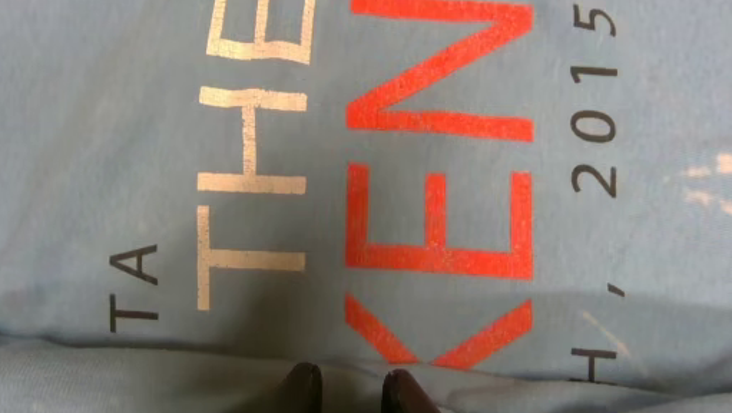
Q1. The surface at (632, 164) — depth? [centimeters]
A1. Somewhere near 14.2 centimeters.

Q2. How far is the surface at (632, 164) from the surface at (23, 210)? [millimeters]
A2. Just about 182 millimeters.

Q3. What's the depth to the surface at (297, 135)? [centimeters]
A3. Looks like 13.9 centimeters.

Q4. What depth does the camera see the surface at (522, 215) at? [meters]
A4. Maybe 0.138 meters.

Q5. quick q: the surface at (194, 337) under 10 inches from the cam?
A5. Yes

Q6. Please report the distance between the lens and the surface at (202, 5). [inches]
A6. Close to 5.6 inches.

